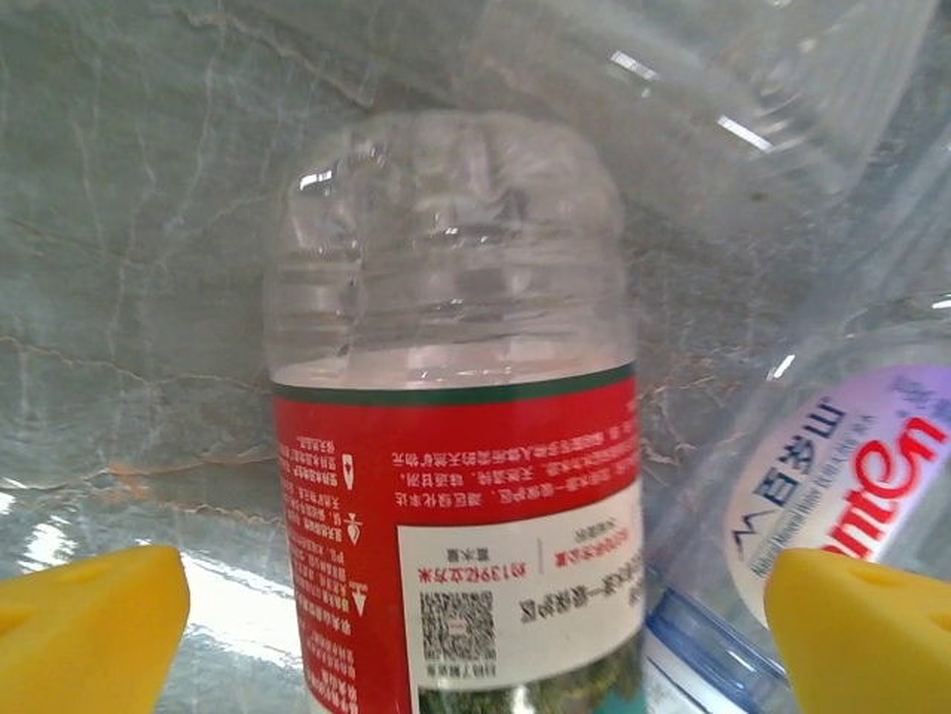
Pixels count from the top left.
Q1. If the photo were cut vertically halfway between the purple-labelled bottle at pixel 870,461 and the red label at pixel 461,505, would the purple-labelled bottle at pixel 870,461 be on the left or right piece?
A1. right

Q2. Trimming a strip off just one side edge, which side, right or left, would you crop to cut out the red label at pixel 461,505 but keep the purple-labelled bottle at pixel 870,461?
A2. left

